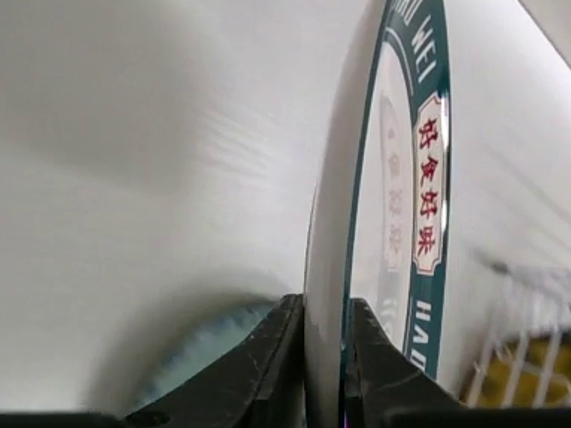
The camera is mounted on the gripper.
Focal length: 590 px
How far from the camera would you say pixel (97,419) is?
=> 0.037 m or so.
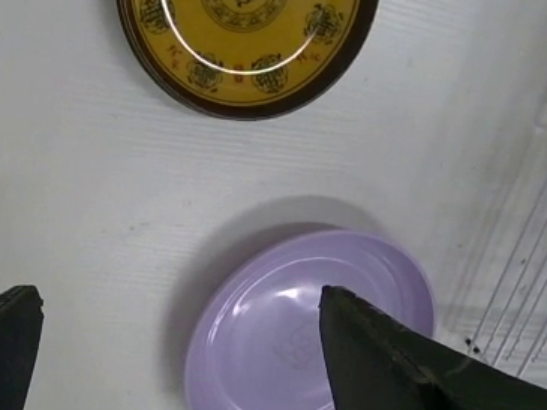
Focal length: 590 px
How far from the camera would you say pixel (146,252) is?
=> 0.373 m or so.
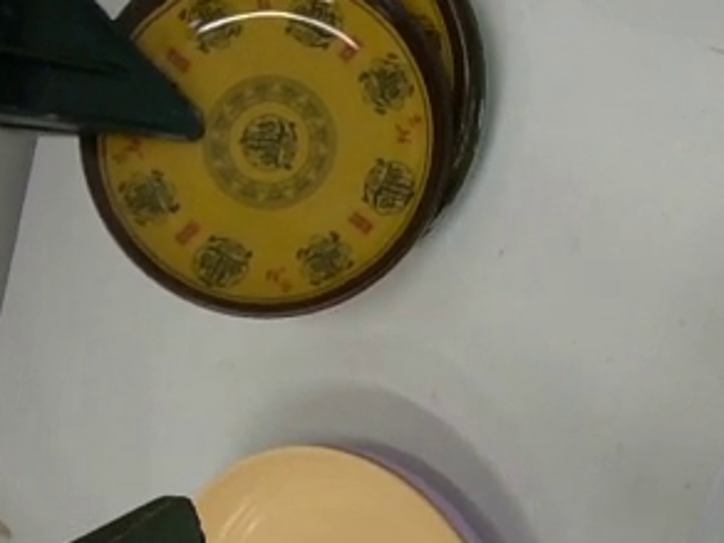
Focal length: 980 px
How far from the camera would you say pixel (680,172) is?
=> 0.345 m or so.
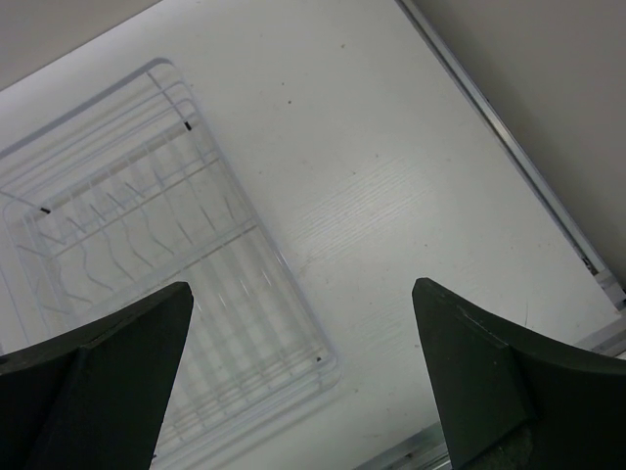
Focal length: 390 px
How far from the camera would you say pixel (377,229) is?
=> 0.484 m or so.
